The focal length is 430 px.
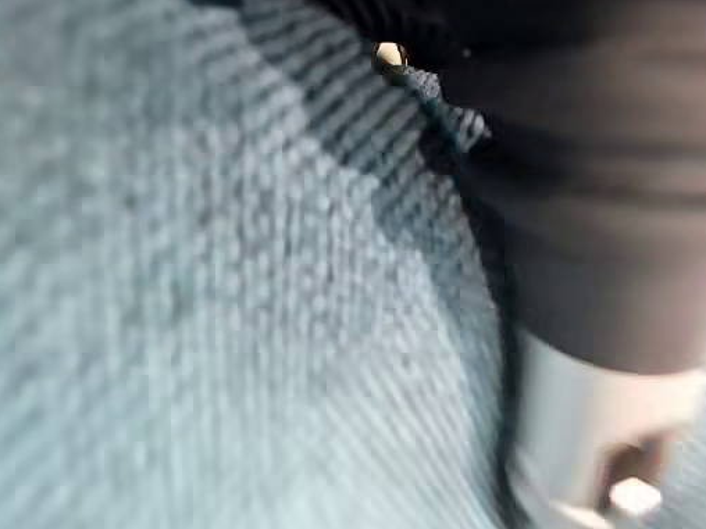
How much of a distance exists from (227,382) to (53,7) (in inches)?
2.43

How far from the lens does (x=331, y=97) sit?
0.284 feet

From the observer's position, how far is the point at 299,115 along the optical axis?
3.33 inches

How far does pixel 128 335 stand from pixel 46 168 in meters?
0.026

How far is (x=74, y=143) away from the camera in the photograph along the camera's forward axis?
0.066 m

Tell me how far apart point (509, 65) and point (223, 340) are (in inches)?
2.66

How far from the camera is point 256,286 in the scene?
7.9 cm

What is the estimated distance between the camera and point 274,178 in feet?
0.269

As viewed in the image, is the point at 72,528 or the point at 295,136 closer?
the point at 72,528

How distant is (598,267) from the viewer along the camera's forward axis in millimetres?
79

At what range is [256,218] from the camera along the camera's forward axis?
0.080 metres

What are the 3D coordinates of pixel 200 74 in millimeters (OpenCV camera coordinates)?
(-26, -33, 77)

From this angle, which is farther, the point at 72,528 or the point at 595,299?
the point at 595,299

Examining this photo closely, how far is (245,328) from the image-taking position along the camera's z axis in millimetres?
77

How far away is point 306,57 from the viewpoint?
86 mm

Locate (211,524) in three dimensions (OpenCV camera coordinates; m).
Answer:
(-0.022, 0.041, 0.071)

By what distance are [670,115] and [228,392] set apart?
0.083 metres

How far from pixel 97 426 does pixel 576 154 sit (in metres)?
0.087

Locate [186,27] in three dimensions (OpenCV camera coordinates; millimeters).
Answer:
(-28, -40, 76)

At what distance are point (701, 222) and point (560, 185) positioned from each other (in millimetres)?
23
